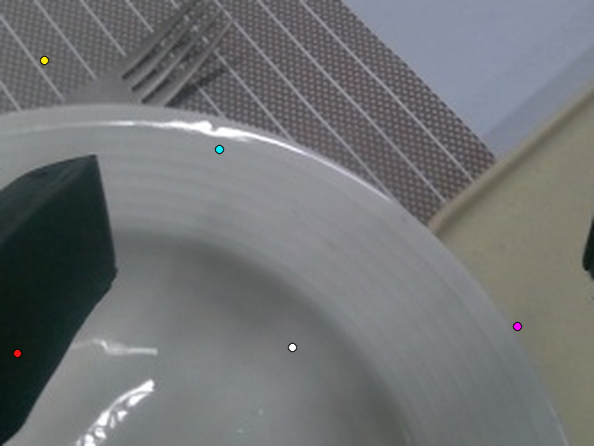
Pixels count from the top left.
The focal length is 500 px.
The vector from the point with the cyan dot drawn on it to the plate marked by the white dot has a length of 5.4 cm.
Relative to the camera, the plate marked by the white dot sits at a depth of 12.8 cm.
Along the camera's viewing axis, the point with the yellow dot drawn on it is 16.7 cm out.
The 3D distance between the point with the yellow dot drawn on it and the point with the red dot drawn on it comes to 13.2 cm.
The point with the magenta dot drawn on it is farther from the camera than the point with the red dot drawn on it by 7.8 cm.
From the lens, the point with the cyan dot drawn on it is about 12.2 cm away.
